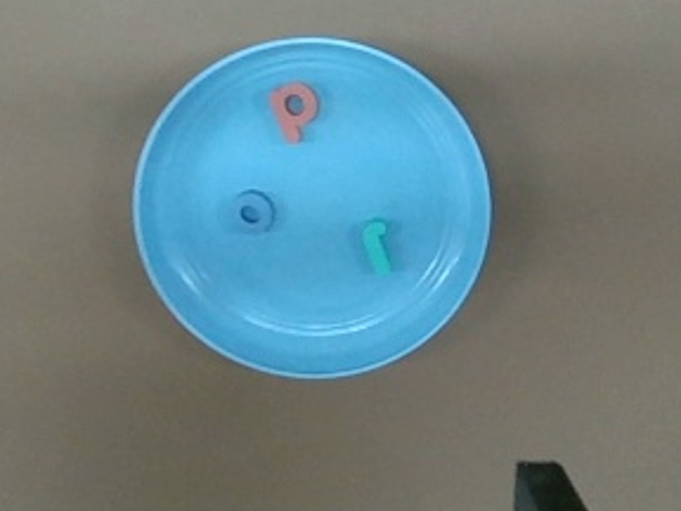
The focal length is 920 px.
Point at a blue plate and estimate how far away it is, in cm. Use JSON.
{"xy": [310, 178], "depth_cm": 52.2}
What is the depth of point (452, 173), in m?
0.511
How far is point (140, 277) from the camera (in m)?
0.542
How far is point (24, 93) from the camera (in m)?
0.520
